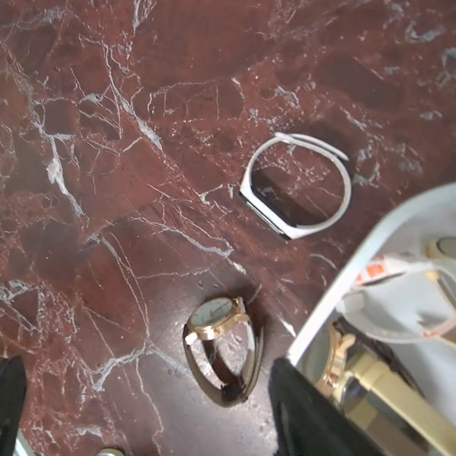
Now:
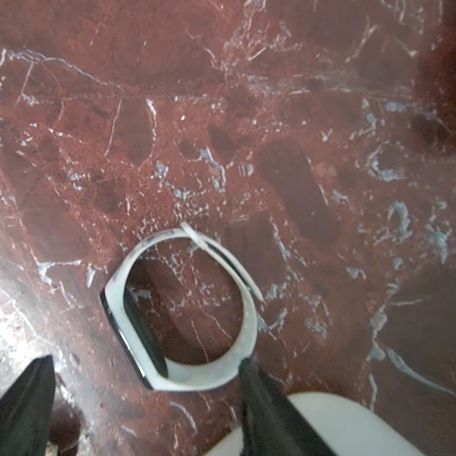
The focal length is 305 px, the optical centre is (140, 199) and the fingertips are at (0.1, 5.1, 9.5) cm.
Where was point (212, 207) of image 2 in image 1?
[294, 119]
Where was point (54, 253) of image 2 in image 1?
[206, 186]
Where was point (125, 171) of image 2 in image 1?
[232, 123]
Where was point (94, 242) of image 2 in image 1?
[227, 171]
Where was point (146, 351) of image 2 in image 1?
[279, 218]
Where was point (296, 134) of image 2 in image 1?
[338, 47]
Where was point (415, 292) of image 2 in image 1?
out of view
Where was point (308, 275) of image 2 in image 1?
[387, 132]
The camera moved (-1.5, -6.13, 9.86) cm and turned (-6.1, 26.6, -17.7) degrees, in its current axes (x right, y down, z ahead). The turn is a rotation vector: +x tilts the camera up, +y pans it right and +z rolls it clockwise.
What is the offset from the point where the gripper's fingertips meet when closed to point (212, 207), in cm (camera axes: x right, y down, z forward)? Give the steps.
Same point in image 1: (294, 119)
Lens distortion: small, but non-square pixels can throw off triangulation
Depth ≈ 14.3 cm
Right of the camera = (x - centre x) · depth / focal length = (212 - 140) · 14.3 / 305 = 3.4 cm
Down from the camera = (y - centre y) · depth / focal length = (207 - 199) · 14.3 / 305 = 0.4 cm
Offset = (right, down, depth) - fingertips = (3.4, 0.4, 14.3) - (0.1, 5.1, 9.5) = (3.3, -4.7, 4.8) cm
Would the fingertips close on that exact spot? no
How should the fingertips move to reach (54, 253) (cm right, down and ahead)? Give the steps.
Same point in image 1: (206, 186)
Lens distortion: small
Without the rotation = (206, 186) rotated by (6.1, -26.6, 17.7) degrees = (70, 152)
Disparity in y = 152 - 253 = -101 px
Pixels from centre = 152 - 199 = -47 px
Depth = (focal length · move down - pixels from centre · move ahead) / disparity = (305 · (-6.13) - (-47) · 9.86) / (-101) = (-1869.65 - (-463.42)) / (-101) = -1406.23 / (-101) = 13.9 cm
Right of the camera ≈ -4.0 cm
Down from the camera ≈ 2.3 cm
Offset = (right, down, depth) - fingertips = (-4.0, 2.3, 13.9) - (0.1, 5.1, 9.5) = (-4.1, -2.8, 4.4) cm
Would the fingertips close on that exact spot? no
